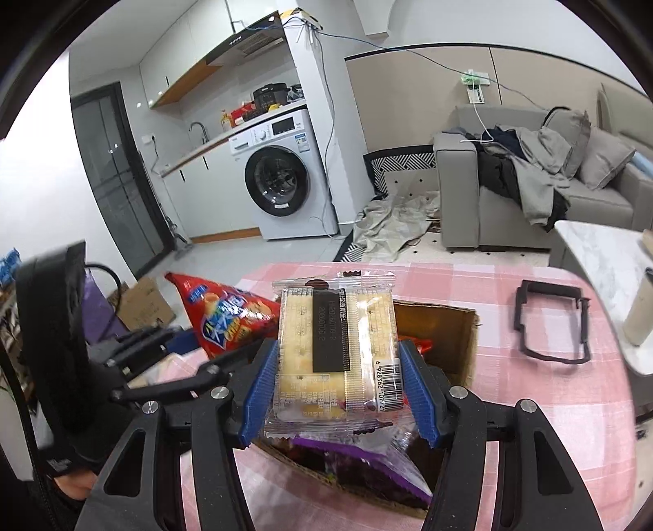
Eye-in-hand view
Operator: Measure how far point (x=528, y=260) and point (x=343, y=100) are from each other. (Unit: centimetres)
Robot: 182.5 centimetres
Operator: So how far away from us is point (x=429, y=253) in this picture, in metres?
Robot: 1.420 metres
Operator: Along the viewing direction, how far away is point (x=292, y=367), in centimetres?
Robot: 10.8 centimetres
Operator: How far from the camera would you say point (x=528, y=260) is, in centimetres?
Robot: 109.7 centimetres
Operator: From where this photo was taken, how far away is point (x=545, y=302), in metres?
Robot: 0.302 metres
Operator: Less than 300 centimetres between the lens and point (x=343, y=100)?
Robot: yep
